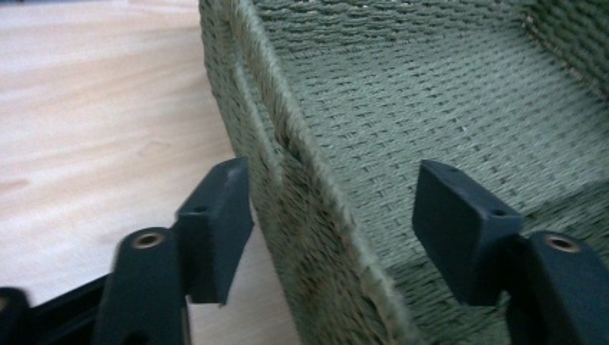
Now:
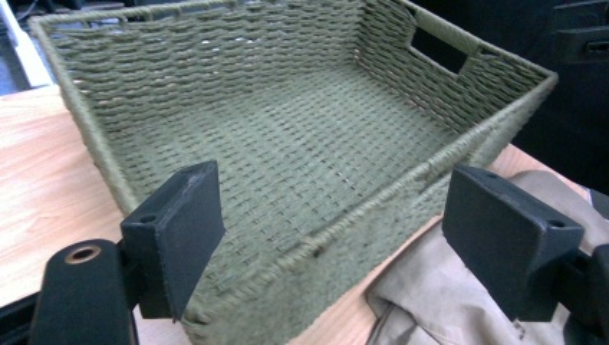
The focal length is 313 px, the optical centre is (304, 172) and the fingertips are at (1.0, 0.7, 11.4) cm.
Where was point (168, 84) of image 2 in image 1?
[310, 10]
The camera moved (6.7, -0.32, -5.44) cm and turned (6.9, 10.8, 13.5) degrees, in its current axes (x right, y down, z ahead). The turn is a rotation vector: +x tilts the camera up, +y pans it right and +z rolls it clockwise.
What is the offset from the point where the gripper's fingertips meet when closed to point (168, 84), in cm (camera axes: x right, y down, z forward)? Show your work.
Same point in image 1: (310, 10)
Lens distortion: small
With the camera's turn undone = (310, 10) rotated by (-6.9, -10.8, -13.5) degrees = (219, 61)
Shift in x = 219 - 168 = 51 px
Pixels from centre = 219 - 304 = -85 px
Depth = (focal length * move right - pixels from centre * move ahead) / shift = (313 * 6.7 - (-85) * (-5.44)) / 51 = (2097.1 - 462.4) / 51 = 1634.7 / 51 = 32.1 cm
Right of the camera ~ -14.1 cm
Down from the camera ~ -9.2 cm
Offset = (right, down, depth) - fingertips = (-14.1, -9.2, 32.1) - (1.0, 0.7, 11.4) = (-15.1, -9.9, 20.7) cm
Between the fingers? no
